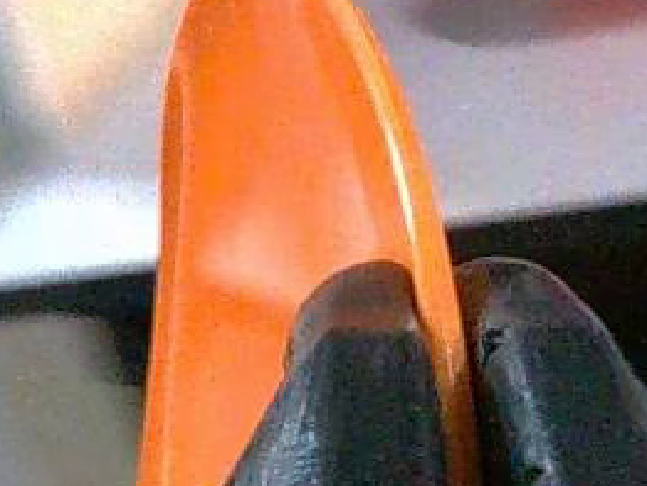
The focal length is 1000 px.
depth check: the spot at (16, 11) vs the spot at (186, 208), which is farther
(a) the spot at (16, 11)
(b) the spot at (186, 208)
a
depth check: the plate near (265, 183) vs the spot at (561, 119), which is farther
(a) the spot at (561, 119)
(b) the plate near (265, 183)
a
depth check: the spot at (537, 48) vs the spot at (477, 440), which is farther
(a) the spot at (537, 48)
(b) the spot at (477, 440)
a
